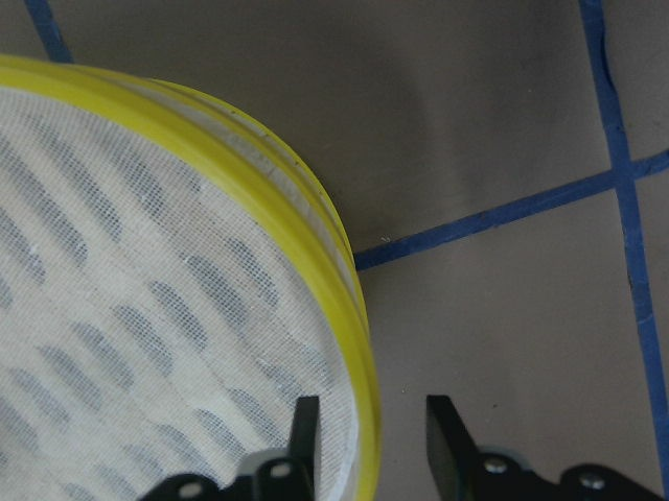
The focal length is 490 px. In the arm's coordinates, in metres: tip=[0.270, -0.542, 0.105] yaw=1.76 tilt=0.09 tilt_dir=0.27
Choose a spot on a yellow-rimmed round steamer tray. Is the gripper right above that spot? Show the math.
Yellow-rimmed round steamer tray: at (182, 297)
Where the gripper would land: (372, 425)
Error right in the picture ~ -0.064 m
Error up in the picture ~ 0.041 m
Picture right, in the arm's axes = (cos(yaw), sin(yaw)) = (cos(1.76), sin(1.76)) = (-0.188, 0.982)
Picture up, in the arm's axes = (-sin(yaw), cos(yaw)) = (-0.982, -0.188)
Move = error right * picture right + error up * picture up = -0.064 * (-0.188, 0.982) + 0.041 * (-0.982, -0.188) = (-0.028, -0.071) m
New position = tip + move = (0.270, -0.542) + (-0.028, -0.071) = (0.242, -0.613) m
Length of the move = sqrt((-0.028)**2 + (-0.071)**2) = 0.076 m
Lined up (within 0.02 m)? 0.076 >= 0.02, so no
